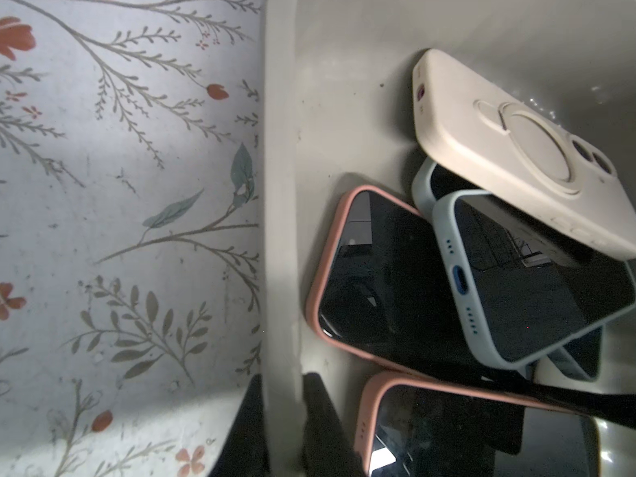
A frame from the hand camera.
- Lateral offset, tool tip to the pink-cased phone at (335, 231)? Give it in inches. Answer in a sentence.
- Seen from the wrist camera, the pink-cased phone at (335, 231) is offset from the fingertips by 1in to the right.
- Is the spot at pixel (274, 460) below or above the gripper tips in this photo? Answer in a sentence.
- In the photo, the spot at pixel (274, 460) is below the gripper tips.
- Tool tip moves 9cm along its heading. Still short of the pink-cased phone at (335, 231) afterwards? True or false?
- false
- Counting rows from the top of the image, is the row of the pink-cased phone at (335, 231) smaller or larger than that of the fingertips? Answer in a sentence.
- The row number is smaller for the pink-cased phone at (335, 231).
